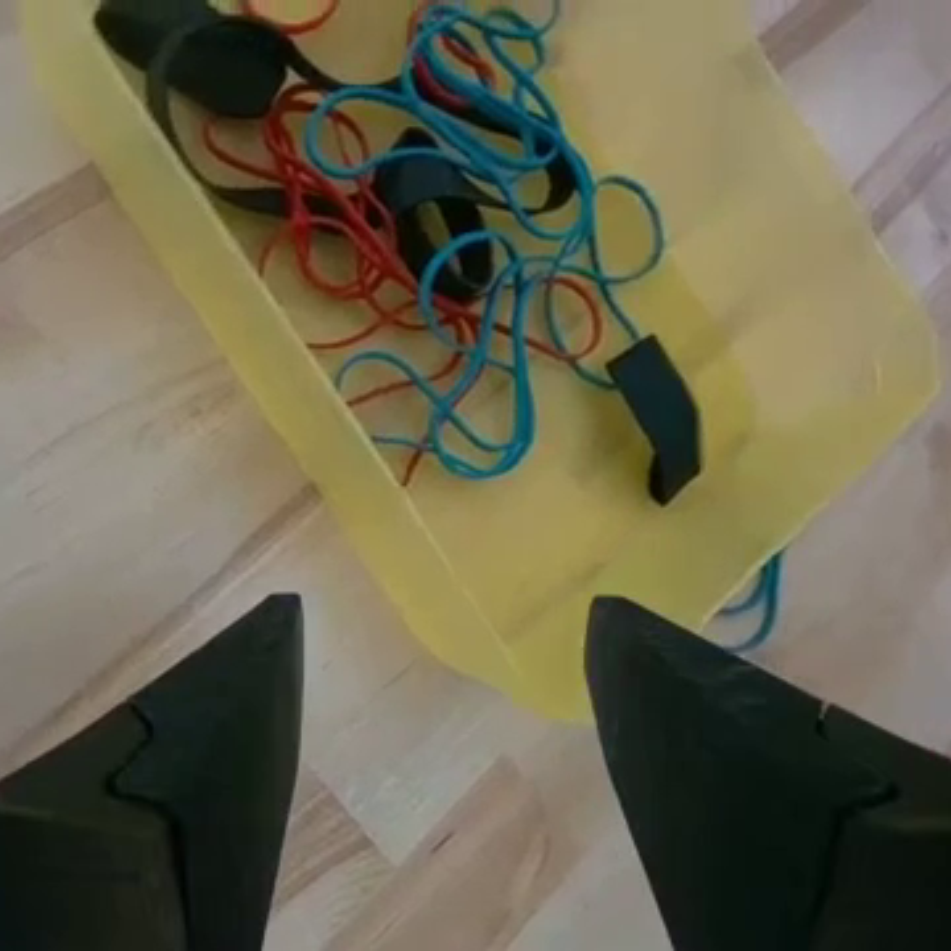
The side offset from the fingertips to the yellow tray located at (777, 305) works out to 0.146 m right.
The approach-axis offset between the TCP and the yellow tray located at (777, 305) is 0.236 m.
